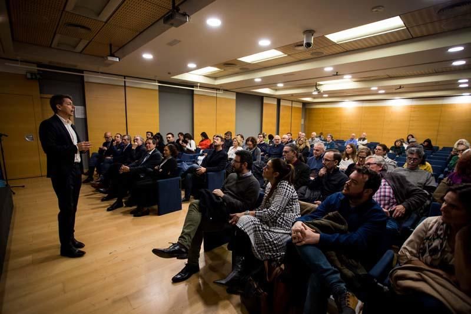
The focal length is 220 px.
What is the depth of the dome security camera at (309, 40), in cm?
352.0
